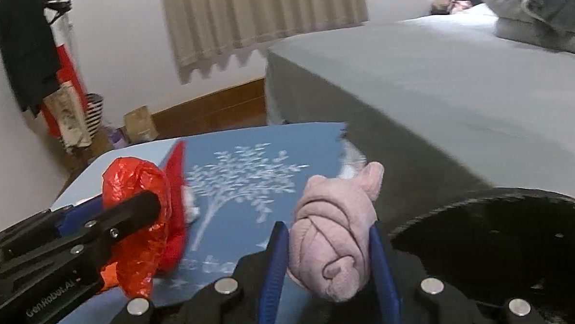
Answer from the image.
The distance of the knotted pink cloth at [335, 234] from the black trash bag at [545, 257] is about 26.4 centimeters.
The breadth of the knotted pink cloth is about 3.0 centimeters.
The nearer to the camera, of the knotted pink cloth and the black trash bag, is the knotted pink cloth.
